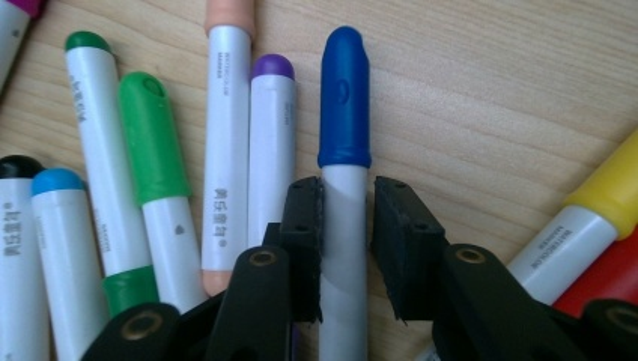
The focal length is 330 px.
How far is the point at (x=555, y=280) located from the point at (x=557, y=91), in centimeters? roughly 6.4 centimeters
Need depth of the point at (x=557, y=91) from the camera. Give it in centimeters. roughly 11.2 centimeters
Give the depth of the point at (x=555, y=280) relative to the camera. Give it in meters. roughly 0.091 meters
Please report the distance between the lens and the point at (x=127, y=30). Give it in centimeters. roughly 13.1 centimeters
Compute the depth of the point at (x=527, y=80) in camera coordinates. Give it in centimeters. roughly 11.3 centimeters
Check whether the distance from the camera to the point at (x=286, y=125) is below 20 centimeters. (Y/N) Y
